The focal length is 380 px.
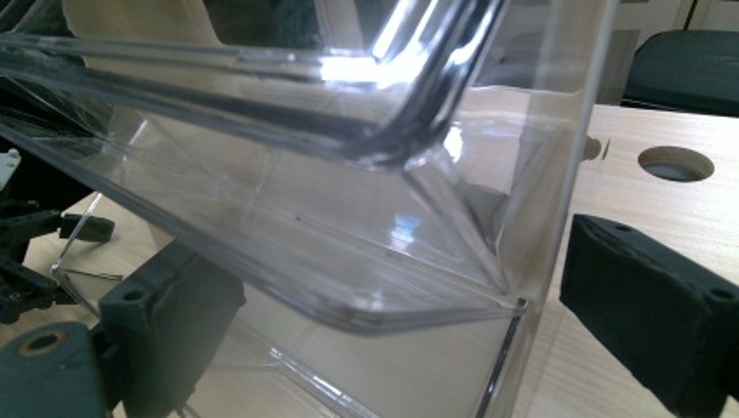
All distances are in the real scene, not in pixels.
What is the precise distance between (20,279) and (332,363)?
235 millimetres

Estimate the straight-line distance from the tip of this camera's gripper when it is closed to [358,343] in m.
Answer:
0.164

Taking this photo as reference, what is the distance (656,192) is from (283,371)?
31.1 centimetres

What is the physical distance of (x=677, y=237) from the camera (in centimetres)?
26.1

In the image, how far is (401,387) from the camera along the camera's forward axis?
0.744 ft

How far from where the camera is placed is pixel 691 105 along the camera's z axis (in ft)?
2.821

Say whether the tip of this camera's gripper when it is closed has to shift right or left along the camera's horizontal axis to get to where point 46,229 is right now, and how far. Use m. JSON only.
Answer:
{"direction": "left", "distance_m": 0.296}

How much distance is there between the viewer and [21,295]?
0.866 ft

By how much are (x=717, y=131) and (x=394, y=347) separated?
0.349m

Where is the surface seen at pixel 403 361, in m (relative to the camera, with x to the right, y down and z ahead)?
(0.022, 0.096, 0.238)

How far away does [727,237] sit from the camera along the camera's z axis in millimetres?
254

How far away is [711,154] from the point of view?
318 millimetres

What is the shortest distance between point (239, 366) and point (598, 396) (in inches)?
8.60

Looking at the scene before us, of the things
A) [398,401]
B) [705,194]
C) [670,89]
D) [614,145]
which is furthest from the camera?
[670,89]

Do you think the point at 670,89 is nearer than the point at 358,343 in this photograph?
No

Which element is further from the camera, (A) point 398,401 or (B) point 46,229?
(B) point 46,229

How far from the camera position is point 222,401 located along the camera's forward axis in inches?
9.49

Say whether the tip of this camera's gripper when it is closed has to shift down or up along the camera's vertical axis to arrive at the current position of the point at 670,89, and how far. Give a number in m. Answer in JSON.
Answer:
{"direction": "up", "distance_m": 0.287}

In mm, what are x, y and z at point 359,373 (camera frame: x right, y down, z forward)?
(-6, 104, 238)

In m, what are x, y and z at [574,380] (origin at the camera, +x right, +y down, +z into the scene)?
(0.113, 0.095, 0.208)

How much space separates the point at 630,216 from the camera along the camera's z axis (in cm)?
28.2

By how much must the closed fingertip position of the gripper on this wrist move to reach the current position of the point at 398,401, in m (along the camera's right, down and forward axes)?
(0.008, 0.107, 0.109)

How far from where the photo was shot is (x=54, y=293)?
0.916 feet

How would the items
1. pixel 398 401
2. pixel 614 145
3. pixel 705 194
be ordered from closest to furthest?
pixel 398 401, pixel 705 194, pixel 614 145

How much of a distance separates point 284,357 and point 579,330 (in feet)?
0.617

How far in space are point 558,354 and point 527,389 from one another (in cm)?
2.9

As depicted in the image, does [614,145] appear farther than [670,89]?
No
